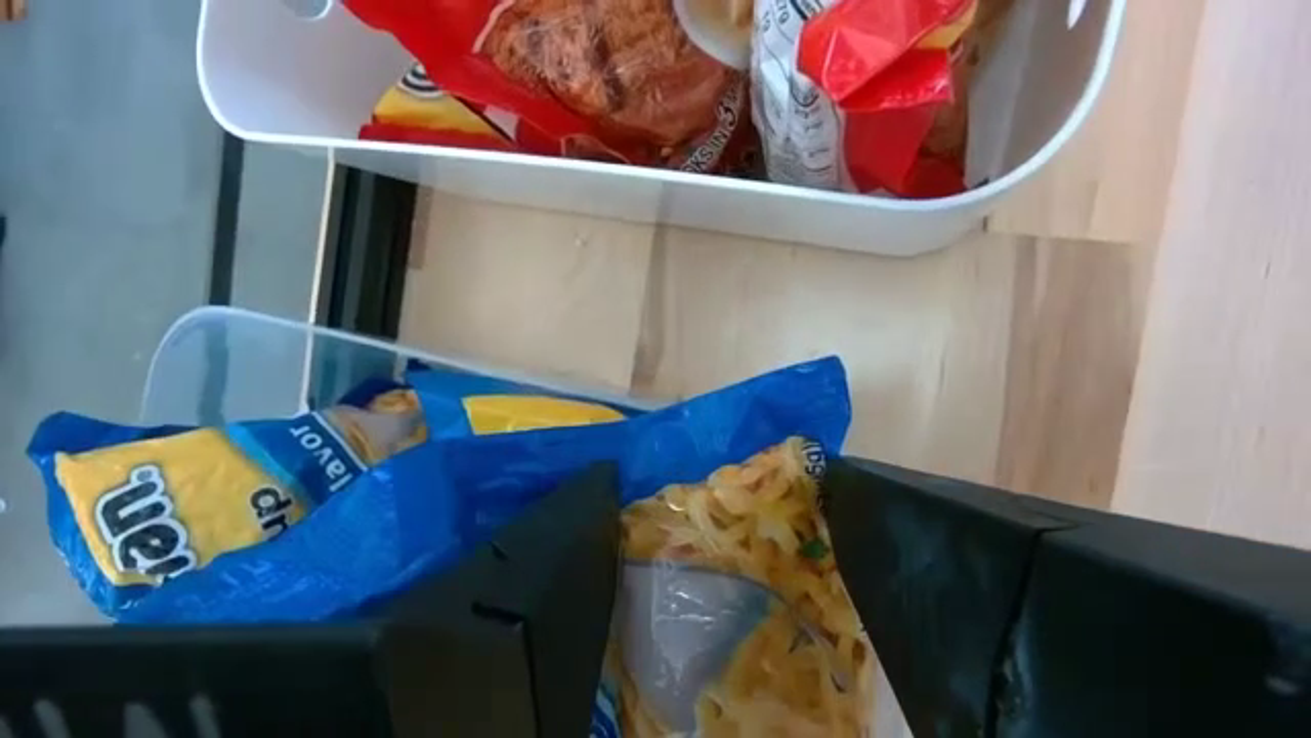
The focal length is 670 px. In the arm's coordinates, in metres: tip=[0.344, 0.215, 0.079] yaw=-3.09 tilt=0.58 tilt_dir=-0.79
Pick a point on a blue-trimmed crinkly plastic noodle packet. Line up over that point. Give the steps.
Blue-trimmed crinkly plastic noodle packet: at (705, 544)
Going straight down, the gripper lands at: (723, 491)
Offset right in the picture ≈ 0.002 m
Offset up in the picture ≈ -0.007 m
Picture right, in the arm's axes = (cos(yaw), sin(yaw)) = (cos(-3.09), sin(-3.09)) = (-0.999, -0.052)
Picture up, in the arm's axes = (-sin(yaw), cos(yaw)) = (0.052, -0.999)
Move = offset right * picture right + offset up * picture up = 0.002 * (-0.999, -0.052) + (-0.007) * (0.052, -0.999) = (-0.002, 0.007) m
Target = tip + move = (0.344, 0.215) + (-0.002, 0.007) = (0.342, 0.222) m
Length of the move = sqrt((-0.002)^2 + 0.007^2) = 0.007 m
Lined up before the move (within 0.02 m)? 0.007 < 0.02, so yes
